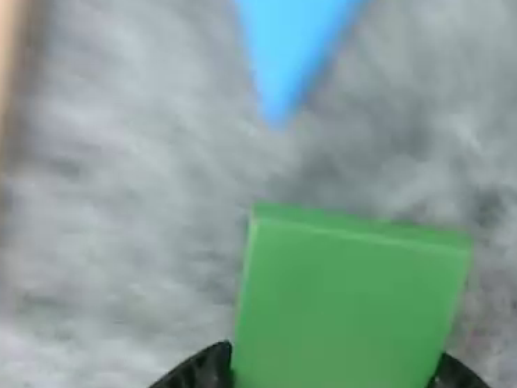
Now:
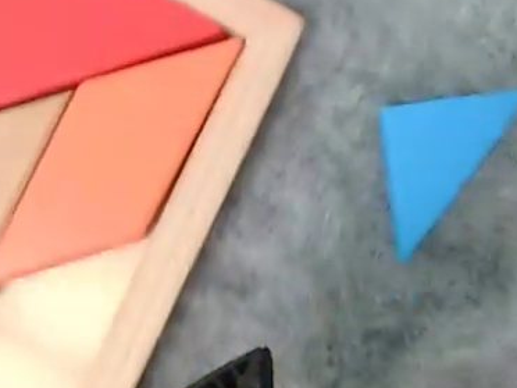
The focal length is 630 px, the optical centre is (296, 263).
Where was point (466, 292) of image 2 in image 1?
[374, 167]
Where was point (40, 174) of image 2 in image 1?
out of view
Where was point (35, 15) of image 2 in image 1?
out of view
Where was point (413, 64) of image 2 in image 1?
out of view
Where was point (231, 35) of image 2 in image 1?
out of view
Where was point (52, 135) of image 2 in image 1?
out of view
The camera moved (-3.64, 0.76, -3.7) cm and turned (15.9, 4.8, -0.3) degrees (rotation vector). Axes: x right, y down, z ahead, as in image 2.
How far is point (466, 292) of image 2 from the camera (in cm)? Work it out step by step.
Same point in image 1: (374, 167)
Lens distortion: small
Without the rotation = (374, 167) rotated by (-15.9, -4.8, 0.3) degrees = (320, 343)
Disparity in x = 320 - 466 = -146 px
Pixels from centre = 320 - 296 = 24 px
Depth = (focal length * move right - pixels from centre * move ahead) / disparity = (630 * (-3.64) - 24 * (-3.7)) / (-146) = (-2293.2 - (-88.8)) / (-146) = -2204.4 / (-146) = 15.1 cm
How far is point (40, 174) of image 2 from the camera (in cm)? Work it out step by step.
Same point in image 1: out of view, so can't triangulate
Depth by eye: about 13.3 cm
